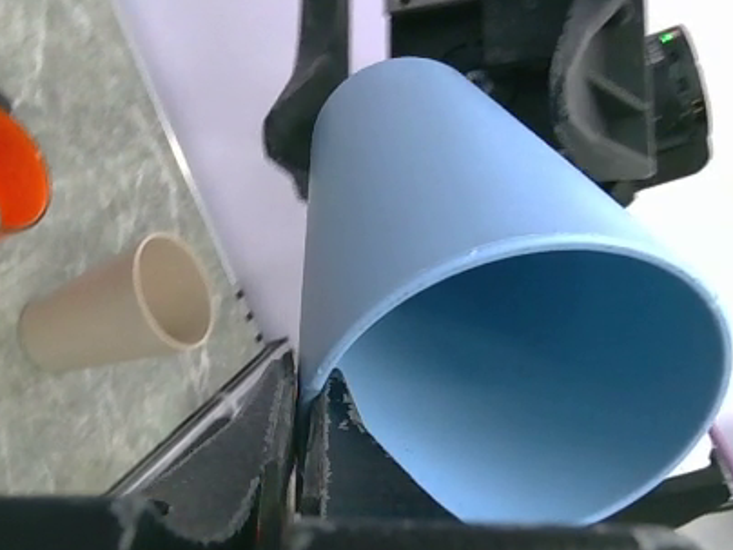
1. For this image, determine the depth of the surface at (327, 262). Roughly is fine.
15 cm
2. Hey, which is nearer the camera, the surface at (659, 327) or the surface at (220, 55)?
the surface at (659, 327)
3. distance from the surface at (180, 440) to the surface at (118, 285)? Roughly is fine.
23 cm
4. What's the camera's distance to the surface at (519, 451)? Roughly is fine.
17 cm
